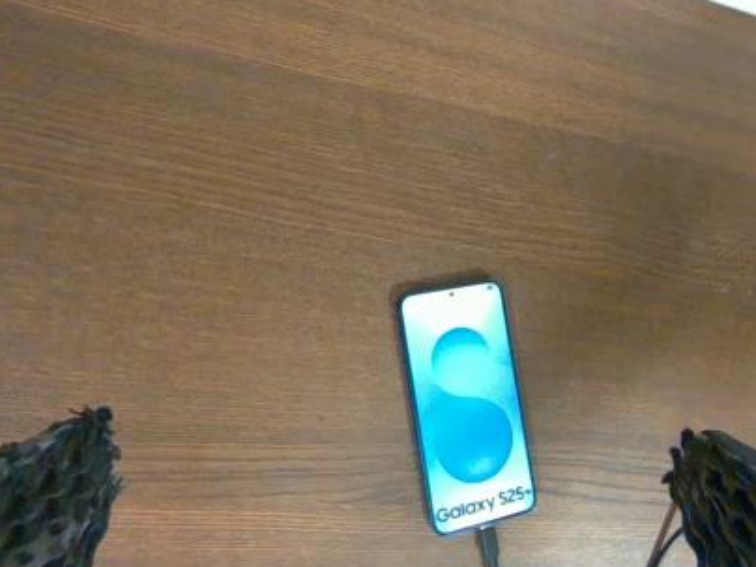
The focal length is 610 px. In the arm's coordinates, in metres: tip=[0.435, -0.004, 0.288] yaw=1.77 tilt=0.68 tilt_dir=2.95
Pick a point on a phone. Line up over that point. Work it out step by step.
Phone: at (470, 427)
Spot straight below the gripper: (263, 370)
Error right in the picture ≈ 0.136 m
Error up in the picture ≈ -0.038 m
Picture right, in the arm's axes = (cos(yaw), sin(yaw)) = (cos(1.77), sin(1.77)) = (-0.198, 0.980)
Picture up, in the arm's axes = (-sin(yaw), cos(yaw)) = (-0.980, -0.198)
Move = error right × picture right + error up × picture up = 0.136 × (-0.198, 0.980) + (-0.038) × (-0.980, -0.198) = (0.010, 0.141) m
Goal = tip + move = (0.435, -0.004) + (0.010, 0.141) = (0.445, 0.137) m
Distance to move = √(0.010² + 0.141²) = 0.141 m
Lined up before moving (within 0.02 m)? 0.141 ≥ 0.02, so no
